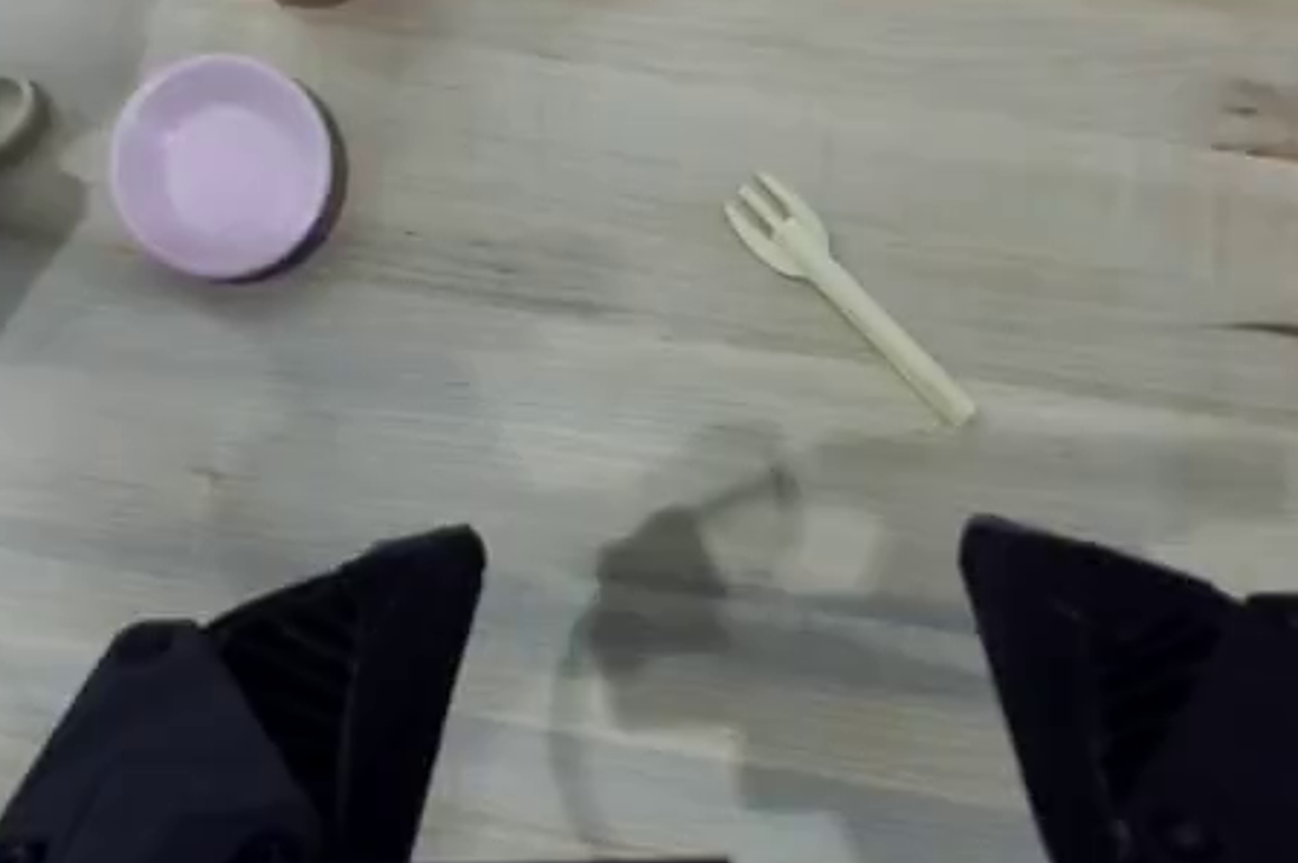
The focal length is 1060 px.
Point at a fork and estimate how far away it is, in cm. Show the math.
Position in the image: (847, 293)
Opposite edges: (738, 188), (970, 419)
Size in pixels = √((970 - 738)² + (419 - 188)²) = 327 px
Real size ≈ 11.3 cm
Depth = focal length · real size / size in pixels = 1060 · 11.3 / 327 = 36.6 cm
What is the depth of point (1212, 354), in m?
0.365
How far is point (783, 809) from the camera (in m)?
0.369
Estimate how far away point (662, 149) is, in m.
0.374
